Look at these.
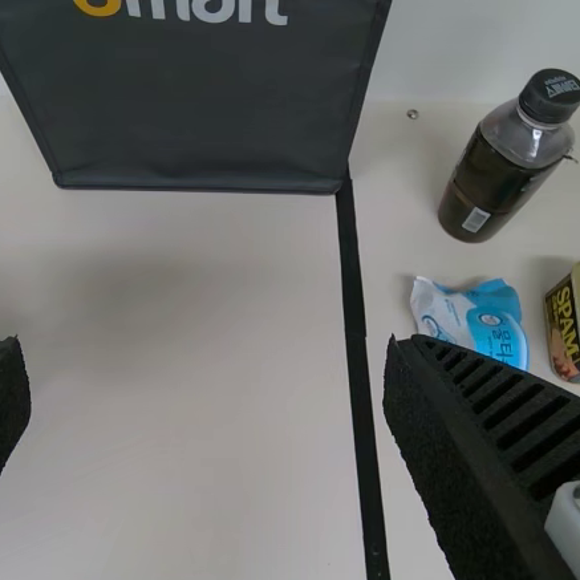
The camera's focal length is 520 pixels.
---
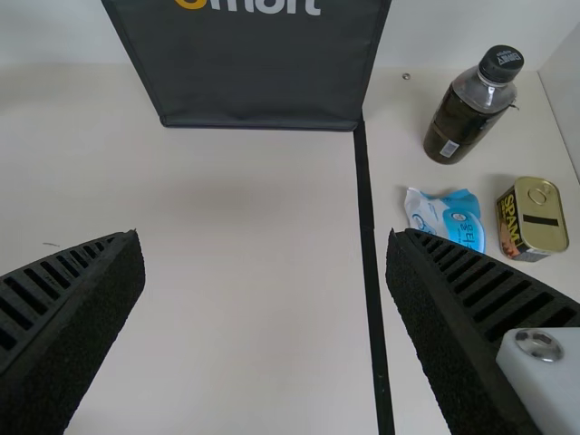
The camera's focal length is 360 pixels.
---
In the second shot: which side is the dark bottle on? Right
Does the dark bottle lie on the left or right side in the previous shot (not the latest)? Right
